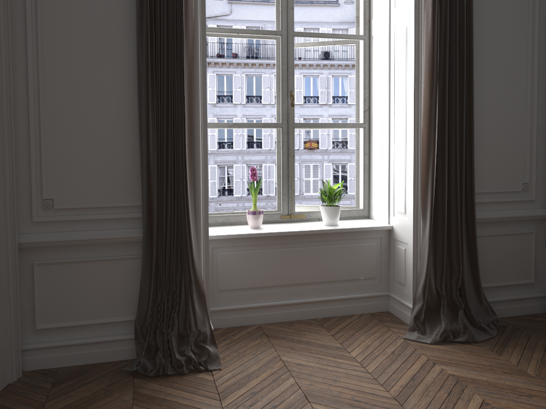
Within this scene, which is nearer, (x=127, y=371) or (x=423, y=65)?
(x=127, y=371)

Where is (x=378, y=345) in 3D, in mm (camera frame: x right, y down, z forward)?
(696, 929, 3360)

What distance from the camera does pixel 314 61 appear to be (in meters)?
6.83

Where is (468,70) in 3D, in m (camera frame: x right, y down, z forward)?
(1.38, -0.95, 3.45)

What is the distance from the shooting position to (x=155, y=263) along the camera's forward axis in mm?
3064

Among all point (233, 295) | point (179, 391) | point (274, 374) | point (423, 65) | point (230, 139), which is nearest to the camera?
point (179, 391)

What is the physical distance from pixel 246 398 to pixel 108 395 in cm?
74

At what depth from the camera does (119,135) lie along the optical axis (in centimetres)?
302

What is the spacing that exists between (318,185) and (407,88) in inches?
140

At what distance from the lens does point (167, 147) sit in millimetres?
3030

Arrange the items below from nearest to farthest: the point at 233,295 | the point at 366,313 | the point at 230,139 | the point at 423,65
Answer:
the point at 423,65
the point at 233,295
the point at 366,313
the point at 230,139

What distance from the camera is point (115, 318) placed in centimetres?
314

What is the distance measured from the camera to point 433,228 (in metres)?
3.53

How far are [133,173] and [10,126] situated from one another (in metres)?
0.72

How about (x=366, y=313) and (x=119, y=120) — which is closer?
(x=119, y=120)

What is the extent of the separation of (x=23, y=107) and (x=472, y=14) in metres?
3.01

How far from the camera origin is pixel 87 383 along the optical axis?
113 inches

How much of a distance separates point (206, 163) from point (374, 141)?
5.22 feet

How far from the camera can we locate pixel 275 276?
12.3 feet

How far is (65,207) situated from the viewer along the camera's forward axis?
2979 millimetres

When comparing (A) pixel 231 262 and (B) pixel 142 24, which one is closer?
(B) pixel 142 24

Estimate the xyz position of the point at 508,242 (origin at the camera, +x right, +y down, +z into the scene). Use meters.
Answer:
(1.80, 0.29, 3.83)

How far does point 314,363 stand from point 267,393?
1.46ft
